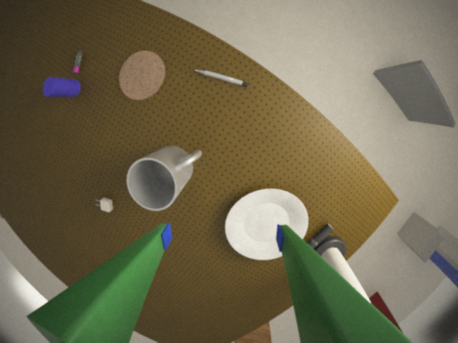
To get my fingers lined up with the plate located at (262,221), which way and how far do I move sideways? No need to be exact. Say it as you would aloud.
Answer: right sixty-three millimetres
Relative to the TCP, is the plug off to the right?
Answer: no
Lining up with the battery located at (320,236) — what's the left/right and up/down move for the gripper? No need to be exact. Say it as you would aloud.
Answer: right one hundred ninety-three millimetres, down one hundred sixty-six millimetres
